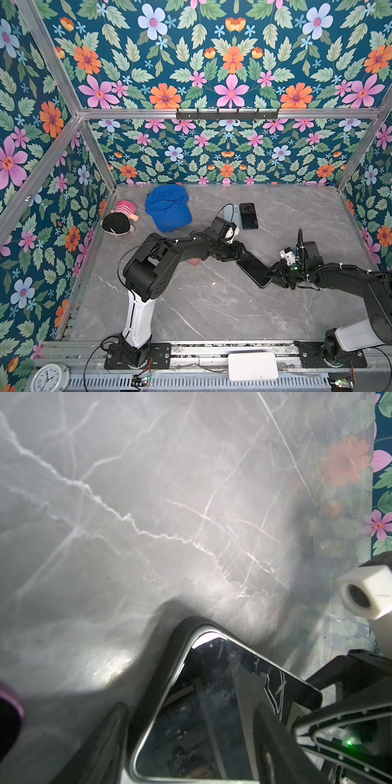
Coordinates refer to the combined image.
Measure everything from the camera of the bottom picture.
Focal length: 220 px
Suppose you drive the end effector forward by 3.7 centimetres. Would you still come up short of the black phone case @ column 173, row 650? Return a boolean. False
